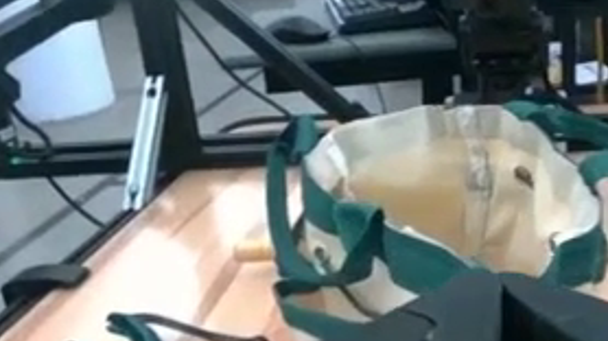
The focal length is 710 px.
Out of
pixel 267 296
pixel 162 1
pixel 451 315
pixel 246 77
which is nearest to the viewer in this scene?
pixel 451 315

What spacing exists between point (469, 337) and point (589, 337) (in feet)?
0.034

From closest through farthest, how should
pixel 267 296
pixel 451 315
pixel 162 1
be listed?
pixel 451 315 < pixel 267 296 < pixel 162 1

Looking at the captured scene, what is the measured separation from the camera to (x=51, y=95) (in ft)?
13.099

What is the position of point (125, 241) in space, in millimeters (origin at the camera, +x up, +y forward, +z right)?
(-62, 649, -150)

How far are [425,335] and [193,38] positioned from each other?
841 millimetres

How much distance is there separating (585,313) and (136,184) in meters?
0.689

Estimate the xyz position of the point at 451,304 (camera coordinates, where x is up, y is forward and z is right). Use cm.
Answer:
(-1.4, 7.1, 1.5)

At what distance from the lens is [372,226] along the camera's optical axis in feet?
0.869

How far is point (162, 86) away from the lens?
78.7 cm

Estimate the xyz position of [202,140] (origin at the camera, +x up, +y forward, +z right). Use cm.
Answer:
(3.4, 85.7, -11.3)

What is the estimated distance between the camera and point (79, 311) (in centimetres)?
54.0

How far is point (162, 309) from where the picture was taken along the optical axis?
1.724 ft

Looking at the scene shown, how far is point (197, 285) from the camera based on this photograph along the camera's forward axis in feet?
1.807

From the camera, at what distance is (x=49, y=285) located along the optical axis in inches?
22.93

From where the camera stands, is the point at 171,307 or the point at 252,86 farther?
the point at 252,86

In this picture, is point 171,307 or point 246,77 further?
point 246,77

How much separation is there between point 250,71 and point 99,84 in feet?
10.671

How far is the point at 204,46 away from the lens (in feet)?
2.835

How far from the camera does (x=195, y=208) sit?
702 mm

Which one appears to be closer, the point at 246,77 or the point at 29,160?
the point at 29,160

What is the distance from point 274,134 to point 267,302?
0.373 meters
